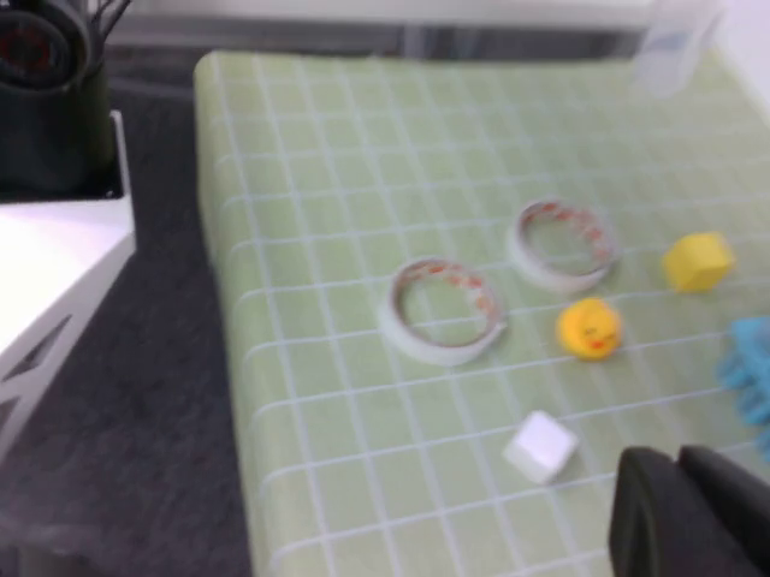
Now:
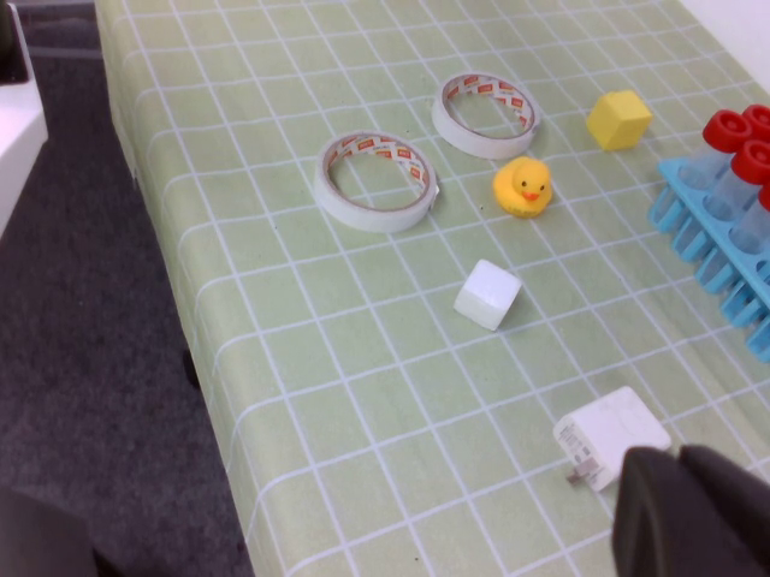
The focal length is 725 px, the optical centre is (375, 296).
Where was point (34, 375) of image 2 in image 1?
[92, 412]
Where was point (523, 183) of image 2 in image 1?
[589, 331]
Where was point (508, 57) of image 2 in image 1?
[588, 184]
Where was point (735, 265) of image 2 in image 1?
out of view
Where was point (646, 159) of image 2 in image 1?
[722, 307]
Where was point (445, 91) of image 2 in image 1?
[523, 217]
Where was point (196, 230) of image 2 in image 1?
[262, 348]
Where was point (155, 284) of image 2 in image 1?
[218, 333]
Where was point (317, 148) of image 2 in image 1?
[388, 270]
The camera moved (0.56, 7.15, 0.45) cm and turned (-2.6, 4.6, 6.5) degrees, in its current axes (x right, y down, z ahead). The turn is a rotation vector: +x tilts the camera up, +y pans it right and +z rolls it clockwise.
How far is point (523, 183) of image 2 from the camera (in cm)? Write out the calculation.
Match in image 1: (589, 331)
Lens distortion: small
Corrected for the turn = (589, 331) rotated by (2.6, -4.6, -6.5) degrees = (528, 277)
Parallax in y = 277 - 183 = 94 px
Pixels from centre = 277 - 296 = -19 px
Depth = (focal length * move down - pixels from centre * move ahead) / parallax = (725 * 7.15 - (-19) * 0.45) / 94 = (5183.75 - (-8.55)) / 94 = 5192.3 / 94 = 55.2 cm
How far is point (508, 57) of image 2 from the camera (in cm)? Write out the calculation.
Match in image 1: (588, 184)
Lens distortion: small
Corrected for the turn = (588, 184) rotated by (2.6, -4.6, -6.5) degrees = (512, 133)
Parallax in y = 133 - 57 = 76 px
Pixels from centre = 133 - 296 = -163 px
Depth = (focal length * move down - pixels from centre * move ahead) / parallax = (725 * 7.15 - (-163) * 0.45) / 76 = (5183.75 - (-73.35)) / 76 = 5257.1 / 76 = 69.2 cm
